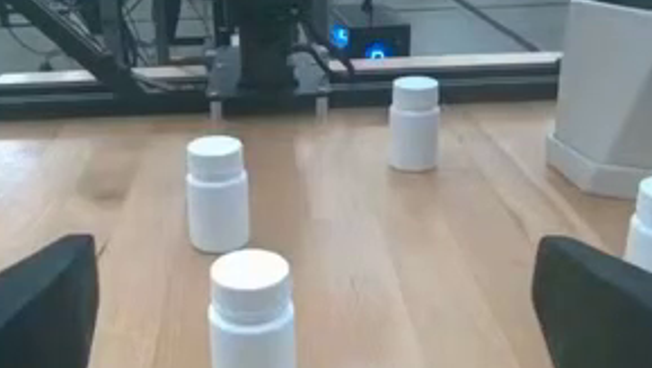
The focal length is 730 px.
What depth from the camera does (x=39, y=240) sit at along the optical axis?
0.50 m

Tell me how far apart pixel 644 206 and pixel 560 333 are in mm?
342

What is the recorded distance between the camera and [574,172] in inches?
23.15

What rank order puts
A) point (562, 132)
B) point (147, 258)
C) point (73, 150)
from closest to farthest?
point (147, 258)
point (562, 132)
point (73, 150)

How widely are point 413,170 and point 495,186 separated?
0.07m

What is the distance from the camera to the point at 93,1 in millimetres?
2056

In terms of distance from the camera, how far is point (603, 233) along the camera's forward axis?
51.4cm

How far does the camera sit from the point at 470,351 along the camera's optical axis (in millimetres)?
395

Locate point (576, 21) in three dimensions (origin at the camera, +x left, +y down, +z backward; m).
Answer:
(-0.183, -0.120, -0.553)

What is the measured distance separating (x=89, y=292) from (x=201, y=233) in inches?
15.37

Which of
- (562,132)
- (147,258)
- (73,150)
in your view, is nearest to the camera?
(147,258)

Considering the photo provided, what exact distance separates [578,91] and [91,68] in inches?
17.92

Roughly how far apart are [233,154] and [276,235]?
0.07 meters

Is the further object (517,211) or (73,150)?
(73,150)

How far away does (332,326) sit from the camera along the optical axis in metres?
0.41

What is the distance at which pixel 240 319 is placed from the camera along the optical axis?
0.32m

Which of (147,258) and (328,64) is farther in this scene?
(328,64)

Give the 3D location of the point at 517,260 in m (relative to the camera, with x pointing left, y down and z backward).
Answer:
(-0.120, 0.048, -0.482)

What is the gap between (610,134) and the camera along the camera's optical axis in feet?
1.82

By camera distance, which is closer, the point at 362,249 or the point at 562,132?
the point at 362,249

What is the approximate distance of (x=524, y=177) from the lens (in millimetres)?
601

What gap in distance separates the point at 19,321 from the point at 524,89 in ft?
2.47

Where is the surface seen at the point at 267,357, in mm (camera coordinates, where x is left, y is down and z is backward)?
(27, 78, -333)
